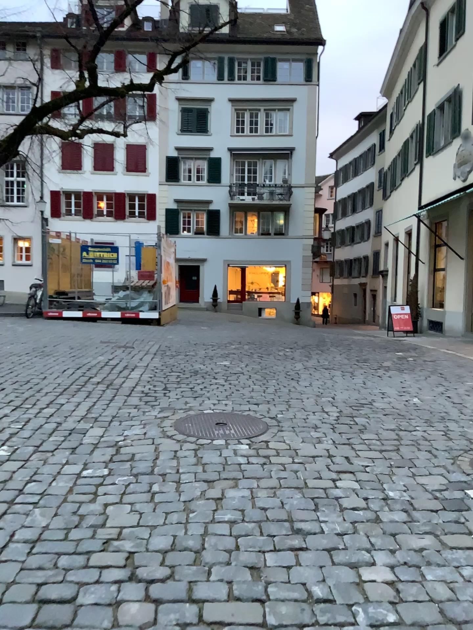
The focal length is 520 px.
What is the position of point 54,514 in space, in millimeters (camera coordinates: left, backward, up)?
(943, -2729, -1074)

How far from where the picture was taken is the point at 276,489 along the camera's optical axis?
3.06 m

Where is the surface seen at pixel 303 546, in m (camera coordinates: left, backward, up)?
(-0.32, -2.46, -1.12)

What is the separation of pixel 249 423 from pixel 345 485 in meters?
1.32

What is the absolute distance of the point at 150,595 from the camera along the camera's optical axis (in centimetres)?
208

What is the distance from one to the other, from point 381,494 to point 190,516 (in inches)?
44.4

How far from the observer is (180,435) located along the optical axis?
4.02 meters

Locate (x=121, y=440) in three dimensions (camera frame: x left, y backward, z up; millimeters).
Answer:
(845, -3861, -976)

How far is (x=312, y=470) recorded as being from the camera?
337cm

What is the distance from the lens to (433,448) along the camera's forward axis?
3846 millimetres

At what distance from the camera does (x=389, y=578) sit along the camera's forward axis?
2.24m

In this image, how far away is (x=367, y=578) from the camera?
2.23 meters

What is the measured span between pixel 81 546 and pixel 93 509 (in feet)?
1.19

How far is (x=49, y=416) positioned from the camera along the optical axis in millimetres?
4383

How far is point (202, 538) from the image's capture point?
2.51 meters
